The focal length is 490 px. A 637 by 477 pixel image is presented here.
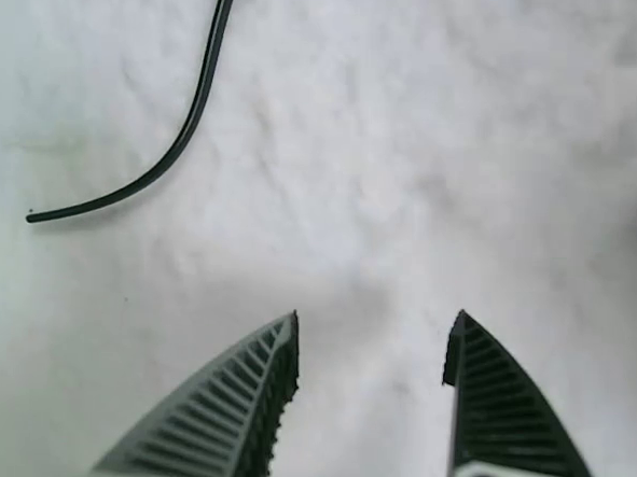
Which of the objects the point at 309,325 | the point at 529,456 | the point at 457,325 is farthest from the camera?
the point at 309,325

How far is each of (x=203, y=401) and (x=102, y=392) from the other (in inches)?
3.00

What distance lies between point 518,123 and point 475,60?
0.02 meters

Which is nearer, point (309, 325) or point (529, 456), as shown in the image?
point (529, 456)

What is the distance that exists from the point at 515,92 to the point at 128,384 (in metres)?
0.14

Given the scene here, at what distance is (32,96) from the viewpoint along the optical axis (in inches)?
5.97

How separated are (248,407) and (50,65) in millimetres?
123

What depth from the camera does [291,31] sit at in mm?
137

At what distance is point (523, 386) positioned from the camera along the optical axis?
101mm

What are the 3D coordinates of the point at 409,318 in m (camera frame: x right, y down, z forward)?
(0.026, 0.023, 0.139)

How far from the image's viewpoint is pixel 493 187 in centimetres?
13.3

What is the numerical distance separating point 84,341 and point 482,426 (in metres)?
0.12

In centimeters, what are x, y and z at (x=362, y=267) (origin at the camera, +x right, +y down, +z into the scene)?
(1.3, 0.8, 14.0)

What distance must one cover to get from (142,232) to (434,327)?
9.1 centimetres

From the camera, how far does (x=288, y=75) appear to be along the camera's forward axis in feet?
0.45

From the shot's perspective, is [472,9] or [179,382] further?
[179,382]

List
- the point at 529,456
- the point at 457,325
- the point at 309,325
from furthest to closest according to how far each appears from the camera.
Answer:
1. the point at 309,325
2. the point at 457,325
3. the point at 529,456

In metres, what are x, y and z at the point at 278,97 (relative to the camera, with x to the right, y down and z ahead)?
(-0.011, -0.040, 0.139)

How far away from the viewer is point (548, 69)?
0.421 feet

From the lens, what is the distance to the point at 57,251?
154 millimetres

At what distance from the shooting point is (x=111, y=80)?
14.7 centimetres

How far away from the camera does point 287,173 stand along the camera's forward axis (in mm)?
140

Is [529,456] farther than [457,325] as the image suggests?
No
